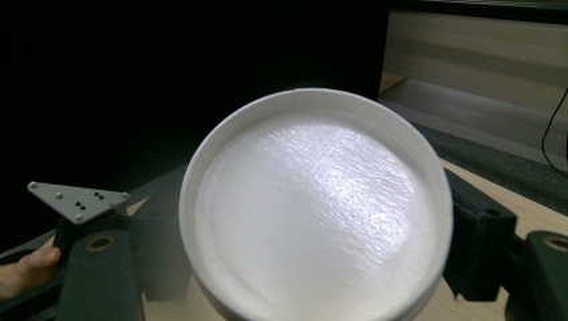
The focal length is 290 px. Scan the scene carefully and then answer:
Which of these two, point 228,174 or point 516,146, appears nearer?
point 228,174

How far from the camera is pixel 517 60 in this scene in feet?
4.138

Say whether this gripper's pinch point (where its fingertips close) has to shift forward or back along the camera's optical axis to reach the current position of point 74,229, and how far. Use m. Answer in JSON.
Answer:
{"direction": "forward", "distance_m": 0.197}

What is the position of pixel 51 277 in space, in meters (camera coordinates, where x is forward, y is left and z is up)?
(0.318, 0.255, -0.130)

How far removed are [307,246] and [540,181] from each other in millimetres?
1689

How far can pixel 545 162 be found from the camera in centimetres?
137.7

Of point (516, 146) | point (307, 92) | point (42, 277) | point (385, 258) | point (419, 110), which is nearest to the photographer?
point (385, 258)

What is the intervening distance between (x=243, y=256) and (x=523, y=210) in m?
0.509

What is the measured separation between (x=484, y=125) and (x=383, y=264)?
1952 mm

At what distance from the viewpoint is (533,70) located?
4.034 ft

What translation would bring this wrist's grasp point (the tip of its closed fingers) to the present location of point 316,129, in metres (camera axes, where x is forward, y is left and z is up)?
(-0.025, -0.001, 0.016)

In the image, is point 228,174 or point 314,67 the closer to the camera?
point 228,174

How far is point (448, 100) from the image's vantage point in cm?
190.4

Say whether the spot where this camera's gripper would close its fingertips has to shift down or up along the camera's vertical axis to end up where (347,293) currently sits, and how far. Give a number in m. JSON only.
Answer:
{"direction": "down", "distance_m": 0.023}

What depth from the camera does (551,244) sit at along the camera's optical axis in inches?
2.41

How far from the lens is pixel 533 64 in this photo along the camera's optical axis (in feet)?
4.014

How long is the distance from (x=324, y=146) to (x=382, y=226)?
2.7 centimetres

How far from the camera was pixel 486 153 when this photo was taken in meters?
1.496

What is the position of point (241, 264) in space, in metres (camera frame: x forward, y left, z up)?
(0.070, 0.010, -0.025)

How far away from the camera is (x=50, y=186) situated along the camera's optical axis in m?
0.309

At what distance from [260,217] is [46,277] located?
0.365 metres

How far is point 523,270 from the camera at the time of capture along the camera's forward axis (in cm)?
6.3

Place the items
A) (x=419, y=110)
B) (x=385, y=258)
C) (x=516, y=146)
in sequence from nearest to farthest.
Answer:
(x=385, y=258), (x=516, y=146), (x=419, y=110)

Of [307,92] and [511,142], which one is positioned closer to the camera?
[307,92]

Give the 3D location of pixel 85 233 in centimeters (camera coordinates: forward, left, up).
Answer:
(31.7, 21.8, -8.1)

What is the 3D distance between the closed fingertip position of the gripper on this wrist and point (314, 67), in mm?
1060

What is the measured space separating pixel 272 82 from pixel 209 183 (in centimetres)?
95.6
